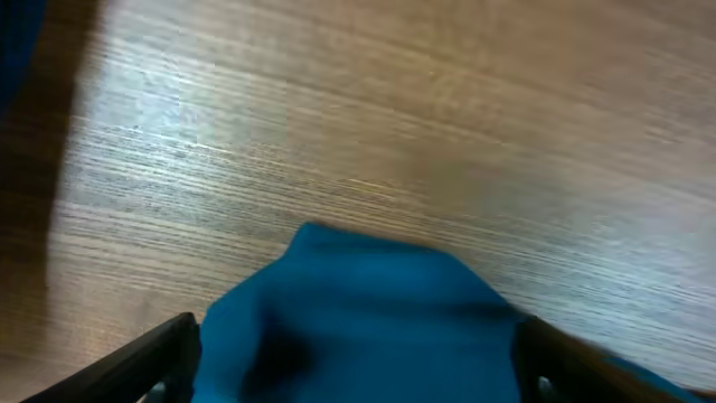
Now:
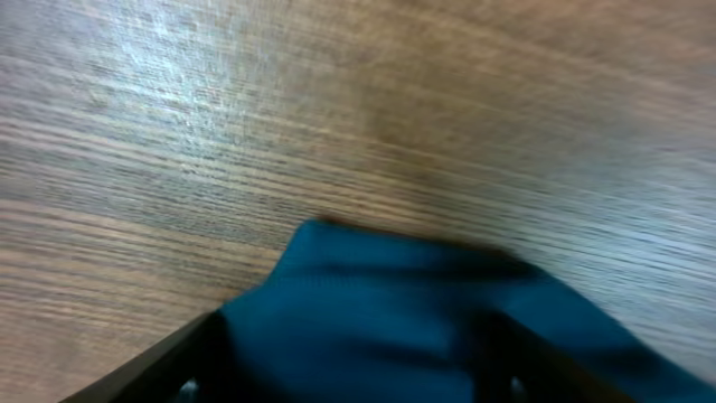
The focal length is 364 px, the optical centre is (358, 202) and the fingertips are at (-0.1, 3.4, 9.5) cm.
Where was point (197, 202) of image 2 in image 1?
[237, 213]
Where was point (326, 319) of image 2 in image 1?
[315, 287]
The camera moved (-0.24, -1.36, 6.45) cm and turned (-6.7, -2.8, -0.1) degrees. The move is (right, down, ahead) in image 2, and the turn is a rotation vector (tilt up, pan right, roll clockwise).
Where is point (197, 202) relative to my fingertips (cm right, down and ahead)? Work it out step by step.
Match in image 1: (237, 213)
Lens distortion: small
With the camera's turn undone = (237, 213) rotated by (6.7, 2.8, 0.1) degrees = (256, 170)
Parallax in x = 256 - 197 = 59 px
Pixels from centre = 256 - 358 = -102 px
Depth = (focal length × move right - pixels from centre × move ahead) / parallax = (364 × (-0.24) - (-102) × 6.45) / 59 = (-87.36 - (-657.9)) / 59 = 570.54 / 59 = 9.7 cm
Right of the camera = (x - centre x) × depth / focal length = (197 - 358) × 9.7 / 364 = -4.3 cm
Down from the camera = (y - centre y) × depth / focal length = (202 - 202) × 9.7 / 364 = 0.0 cm
From the fingertips = (right, down, depth) - fingertips = (-4.3, 0.0, 9.7) - (-0.1, 3.4, 9.5) = (-4.2, -3.4, 0.2) cm
Would closing now pinch that exact spot? no
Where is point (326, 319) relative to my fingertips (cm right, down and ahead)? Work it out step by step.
Match in image 1: (315, 287)
Lens distortion: small
With the camera's turn undone = (315, 287) rotated by (6.7, 2.8, 0.1) degrees = (334, 243)
Parallax in y = 243 - 319 = -76 px
Pixels from centre = 243 - 202 = 41 px
Depth = (focal length × move down - pixels from centre × move ahead) / parallax = (364 × (-1.36) - 41 × 6.45) / (-76) = (-495.04 - 264.45) / (-76) = -759.49 / (-76) = 10.0 cm
Right of the camera = (x - centre x) × depth / focal length = (326 - 358) × 10.0 / 364 = -0.9 cm
Down from the camera = (y - centre y) × depth / focal length = (319 - 202) × 10.0 / 364 = 3.2 cm
From the fingertips = (right, down, depth) - fingertips = (-0.9, 3.2, 10.0) - (-0.1, 3.4, 9.5) = (-0.8, -0.2, 0.5) cm
Would closing now pinch that exact spot? yes
